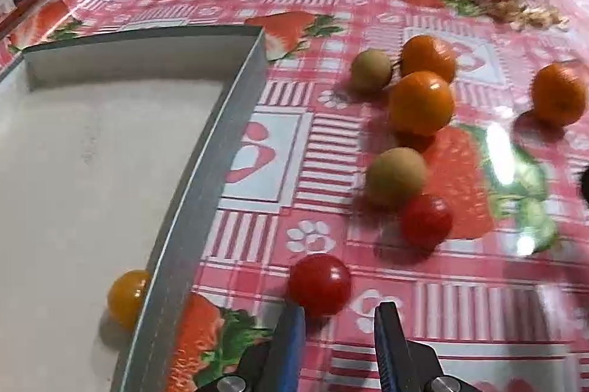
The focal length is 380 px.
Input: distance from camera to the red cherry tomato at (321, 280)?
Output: 12.7 centimeters
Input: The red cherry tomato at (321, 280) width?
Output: 2.2 centimeters
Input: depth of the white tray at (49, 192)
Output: 15.9 centimeters
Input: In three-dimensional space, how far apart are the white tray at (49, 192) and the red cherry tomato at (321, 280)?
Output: 15.8 centimeters
